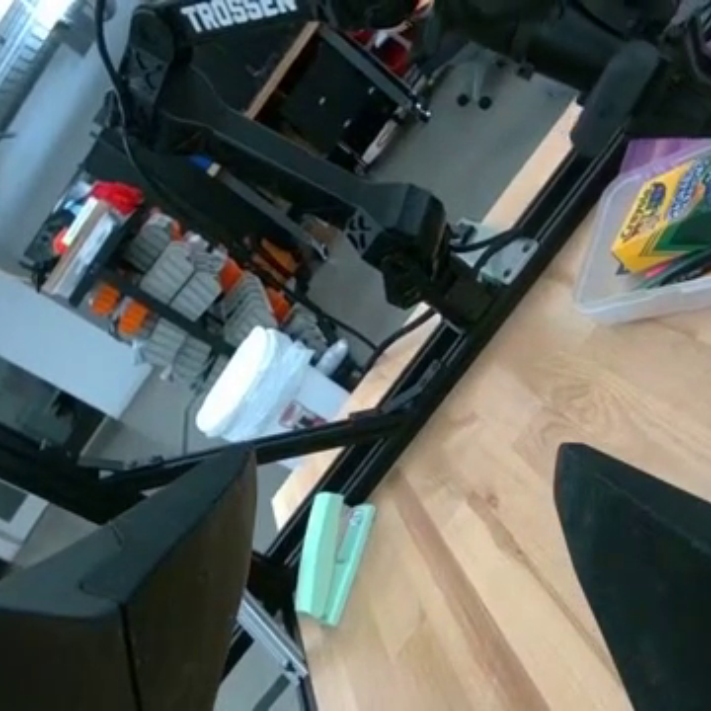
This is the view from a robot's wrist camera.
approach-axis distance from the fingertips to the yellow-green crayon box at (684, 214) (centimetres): 33.8
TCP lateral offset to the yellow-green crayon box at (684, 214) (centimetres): right: 21.8
